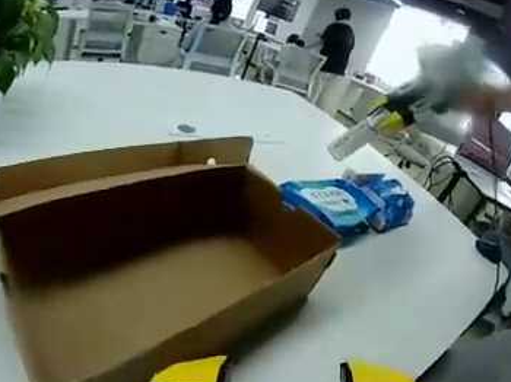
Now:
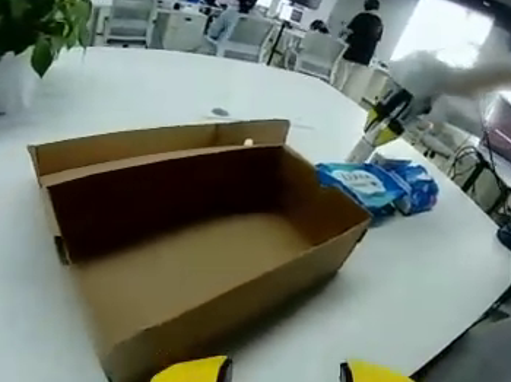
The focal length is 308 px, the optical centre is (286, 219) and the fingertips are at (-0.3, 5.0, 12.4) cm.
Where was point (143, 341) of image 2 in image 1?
out of view
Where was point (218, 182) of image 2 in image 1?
[176, 207]
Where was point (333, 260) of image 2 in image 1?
[301, 286]
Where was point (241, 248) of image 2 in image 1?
[202, 276]
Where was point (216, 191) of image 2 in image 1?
[175, 216]
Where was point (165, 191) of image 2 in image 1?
[119, 218]
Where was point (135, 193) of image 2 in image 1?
[86, 222]
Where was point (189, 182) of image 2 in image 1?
[144, 208]
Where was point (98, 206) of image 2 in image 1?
[48, 237]
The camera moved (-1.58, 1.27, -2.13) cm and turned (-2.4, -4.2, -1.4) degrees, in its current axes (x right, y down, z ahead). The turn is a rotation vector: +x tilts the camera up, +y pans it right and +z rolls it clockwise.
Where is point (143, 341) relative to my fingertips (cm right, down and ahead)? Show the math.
Match in image 1: out of view, so can't triangulate
Depth by eye ≈ 16.3 cm
Right of the camera ≈ -8.7 cm
Down from the camera ≈ 7.5 cm
From the fingertips = (right, down, depth) − fingertips = (-8.7, 7.5, 16.3) − (-0.3, 5.0, 12.4) = (-8.4, 2.5, 3.9) cm
Between the fingers? no
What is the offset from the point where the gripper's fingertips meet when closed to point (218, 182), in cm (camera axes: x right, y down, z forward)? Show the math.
Match in image 1: (176, 207)
Lens distortion: too large to triangulate
Depth by eye ≈ 35.1 cm
Right of the camera ≈ -8.0 cm
Down from the camera ≈ -4.3 cm
From the fingertips = (right, down, depth) − fingertips = (-8.0, -4.3, 35.1) − (-0.3, 5.0, 12.4) = (-7.7, -9.3, 22.7) cm
Between the fingers? no
